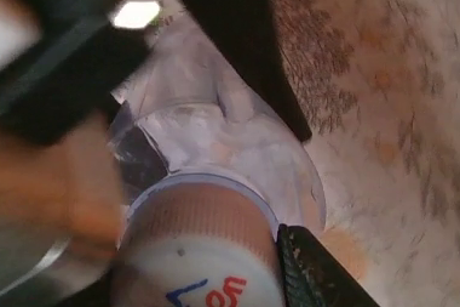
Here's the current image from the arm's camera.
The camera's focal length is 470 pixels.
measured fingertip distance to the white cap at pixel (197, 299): 0.5 in
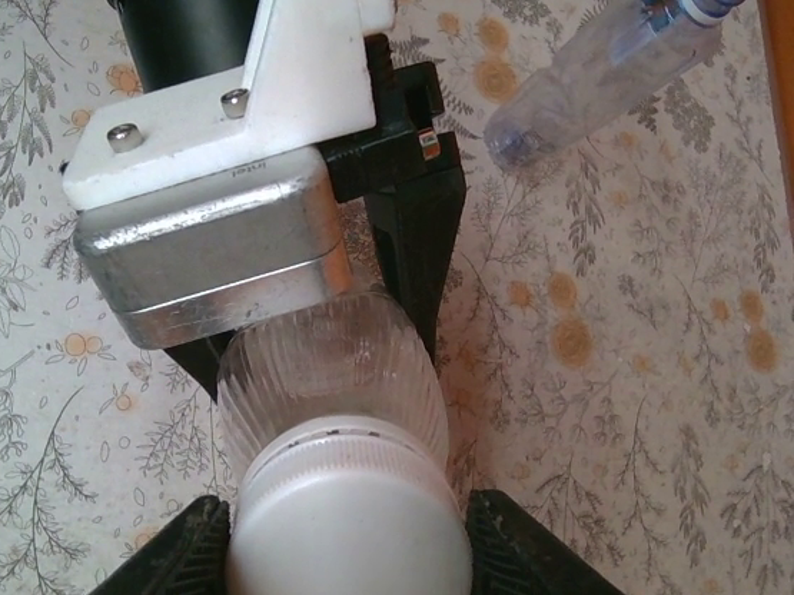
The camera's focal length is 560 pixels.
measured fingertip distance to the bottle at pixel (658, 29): 12.3 in
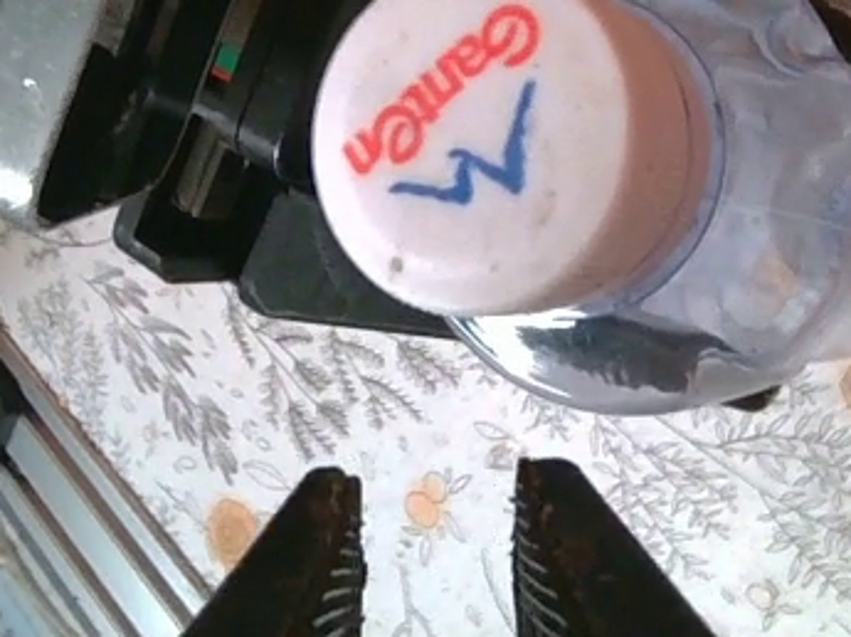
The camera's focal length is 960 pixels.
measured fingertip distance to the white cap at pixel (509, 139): 1.6 in
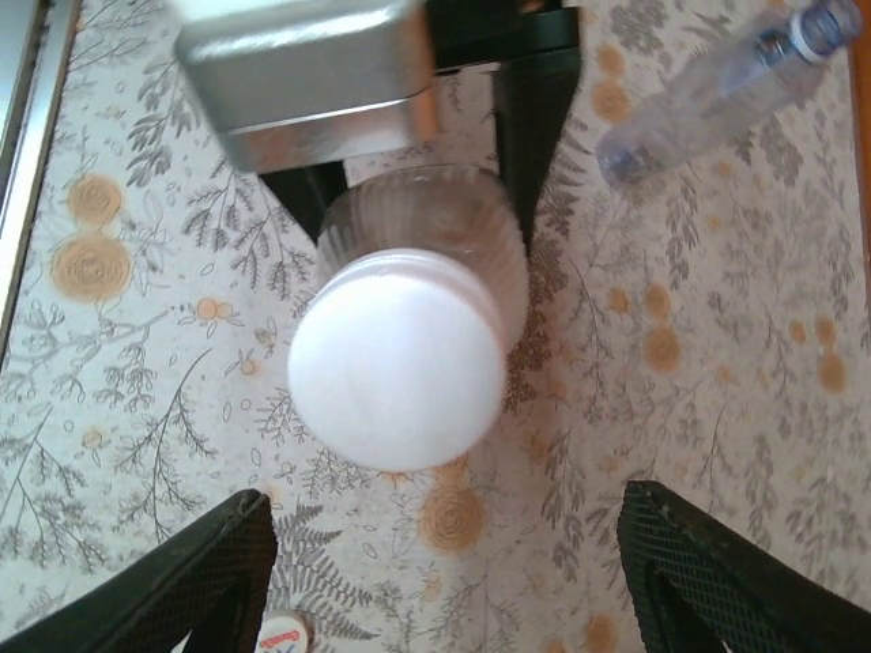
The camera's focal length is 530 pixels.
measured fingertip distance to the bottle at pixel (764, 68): 13.0 in
